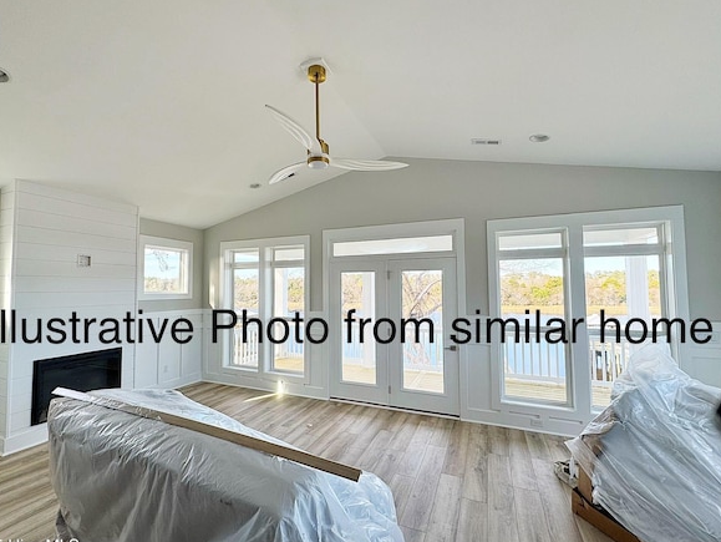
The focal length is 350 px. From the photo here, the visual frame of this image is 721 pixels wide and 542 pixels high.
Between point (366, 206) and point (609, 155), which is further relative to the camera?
point (366, 206)

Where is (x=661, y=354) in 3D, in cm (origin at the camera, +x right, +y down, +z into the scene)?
(220, 61, 262)

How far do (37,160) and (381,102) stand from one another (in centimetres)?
311

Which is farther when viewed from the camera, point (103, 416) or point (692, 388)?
point (692, 388)

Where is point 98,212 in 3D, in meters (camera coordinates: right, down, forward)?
(-3.06, -0.68, 3.99)

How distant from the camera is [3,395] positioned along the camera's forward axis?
3226 millimetres

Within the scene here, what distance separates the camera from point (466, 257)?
4.18m

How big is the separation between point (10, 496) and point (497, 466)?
3.85 meters

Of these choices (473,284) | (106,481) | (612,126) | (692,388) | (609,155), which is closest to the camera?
(106,481)

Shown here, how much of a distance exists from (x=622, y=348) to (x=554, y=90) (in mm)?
2809

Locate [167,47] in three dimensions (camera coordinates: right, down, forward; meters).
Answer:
(-1.24, -1.43, 2.22)

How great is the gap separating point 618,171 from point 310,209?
3.62 meters

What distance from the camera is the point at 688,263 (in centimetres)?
348

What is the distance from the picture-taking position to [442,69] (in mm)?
2374

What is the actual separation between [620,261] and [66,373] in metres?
6.03

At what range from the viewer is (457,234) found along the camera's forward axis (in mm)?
4223

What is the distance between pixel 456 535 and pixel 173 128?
3788 millimetres

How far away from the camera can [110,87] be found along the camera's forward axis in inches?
95.3

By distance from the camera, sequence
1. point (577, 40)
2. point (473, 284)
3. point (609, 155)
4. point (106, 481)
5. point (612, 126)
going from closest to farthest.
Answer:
point (106, 481)
point (577, 40)
point (612, 126)
point (609, 155)
point (473, 284)

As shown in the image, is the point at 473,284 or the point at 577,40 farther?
the point at 473,284

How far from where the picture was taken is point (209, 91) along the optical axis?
2.69 meters

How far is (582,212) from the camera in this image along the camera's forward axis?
12.4 feet

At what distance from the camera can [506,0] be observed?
1740 mm
